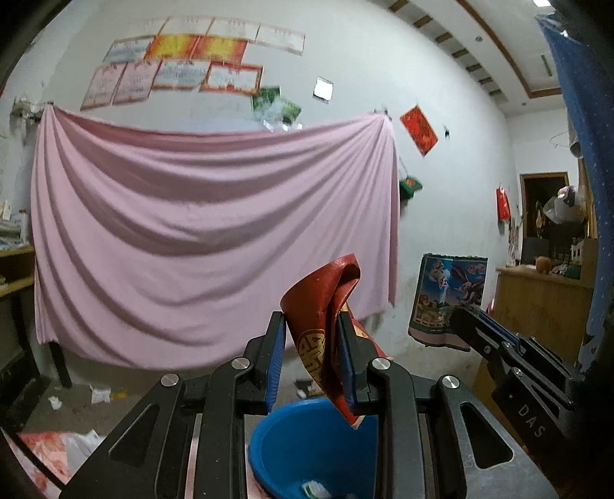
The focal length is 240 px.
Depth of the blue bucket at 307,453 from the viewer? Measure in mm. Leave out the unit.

378

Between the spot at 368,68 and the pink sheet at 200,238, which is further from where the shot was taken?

spot at 368,68

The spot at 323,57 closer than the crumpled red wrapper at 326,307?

No.

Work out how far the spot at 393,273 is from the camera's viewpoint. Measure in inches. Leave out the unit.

46.2

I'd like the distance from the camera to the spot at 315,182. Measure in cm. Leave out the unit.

102.1

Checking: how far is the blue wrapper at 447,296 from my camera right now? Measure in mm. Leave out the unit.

132

